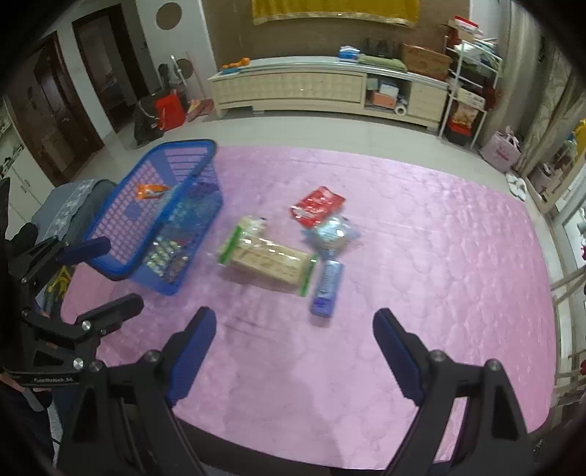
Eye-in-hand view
Range to the cream sideboard at 329,88 in centimeters? about 105.5 centimetres
Please tell me the depth of the blue basket at 120,219 as seen from the camera. [centimeters] about 27.8 centimetres
Camera-to-point 432,98 range in centimeters? about 90.9 centimetres
Please determine how far apart the cream sideboard at 329,88 and the cracker pack at 267,256 are. [centimeters] about 123.7 centimetres
farther from camera: the blue bar at 327,284 or the red pouch at 317,206? the red pouch
Range to the cracker pack at 267,256 in centimeters? about 28.7 centimetres
Next: depth of point 304,295 minus depth of point 315,380. [centimeters] about 5.4 centimetres
